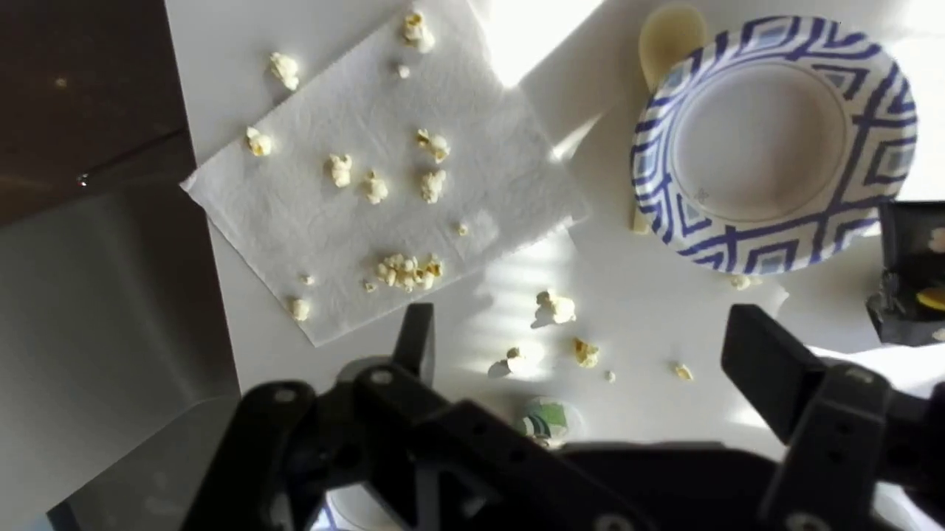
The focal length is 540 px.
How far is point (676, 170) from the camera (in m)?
0.35
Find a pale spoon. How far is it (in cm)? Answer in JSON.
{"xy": [669, 44], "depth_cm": 32.1}
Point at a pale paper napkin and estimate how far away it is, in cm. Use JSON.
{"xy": [502, 176], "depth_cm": 38.9}
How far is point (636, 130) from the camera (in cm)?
32.3
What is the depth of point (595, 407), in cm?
47.0
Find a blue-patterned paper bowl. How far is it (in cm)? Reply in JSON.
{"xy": [886, 133], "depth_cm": 30.3}
